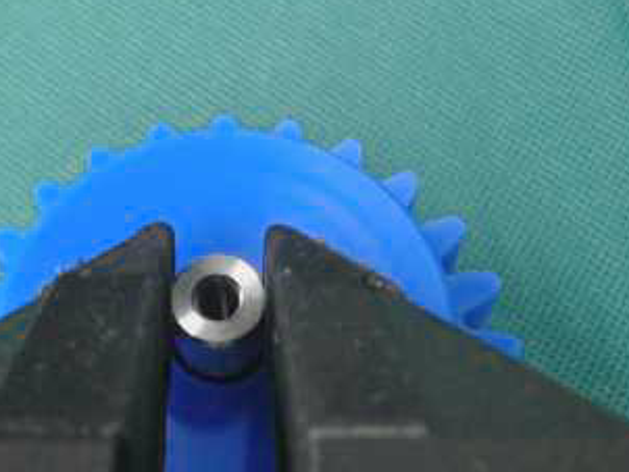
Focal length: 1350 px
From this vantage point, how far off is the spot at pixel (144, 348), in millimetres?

Roughly 116 millimetres from the viewpoint.

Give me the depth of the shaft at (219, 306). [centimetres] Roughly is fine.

15 centimetres.

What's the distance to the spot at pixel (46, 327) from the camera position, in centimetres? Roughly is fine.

About 12 centimetres from the camera.

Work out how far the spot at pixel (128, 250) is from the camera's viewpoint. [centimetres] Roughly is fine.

14 centimetres or so.

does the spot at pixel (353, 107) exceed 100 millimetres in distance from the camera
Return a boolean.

True

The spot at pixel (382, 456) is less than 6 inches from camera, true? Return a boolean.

True

